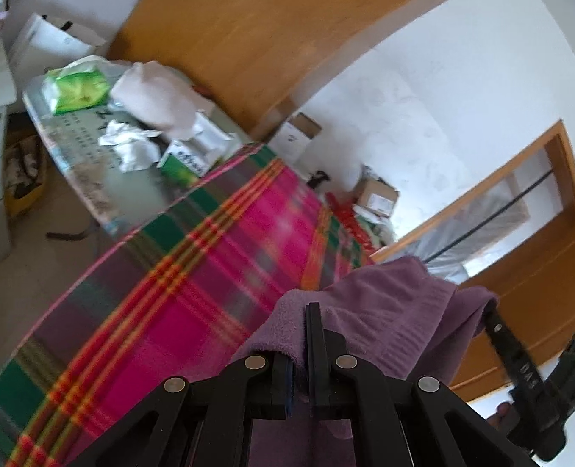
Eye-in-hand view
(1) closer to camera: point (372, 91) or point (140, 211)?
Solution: point (140, 211)
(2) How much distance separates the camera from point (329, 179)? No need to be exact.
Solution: about 56 in
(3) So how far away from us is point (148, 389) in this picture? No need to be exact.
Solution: about 6 in
